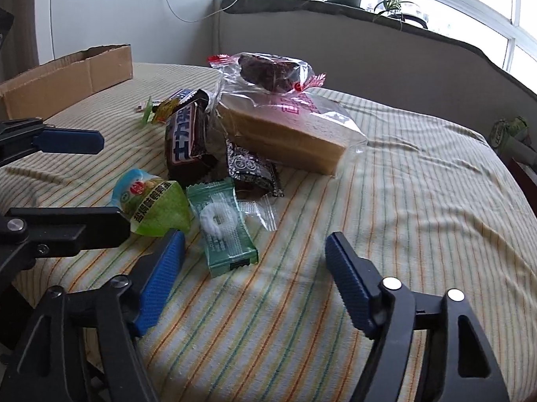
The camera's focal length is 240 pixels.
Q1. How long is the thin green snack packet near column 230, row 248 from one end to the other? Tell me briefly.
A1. close to 4.5 centimeters

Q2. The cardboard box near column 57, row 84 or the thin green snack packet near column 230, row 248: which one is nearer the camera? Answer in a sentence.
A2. The thin green snack packet is nearer the lens.

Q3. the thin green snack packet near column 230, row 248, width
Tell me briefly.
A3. Around 2.2 centimeters across.

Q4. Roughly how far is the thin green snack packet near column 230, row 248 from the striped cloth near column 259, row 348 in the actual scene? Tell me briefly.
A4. About 4.9 centimeters apart.

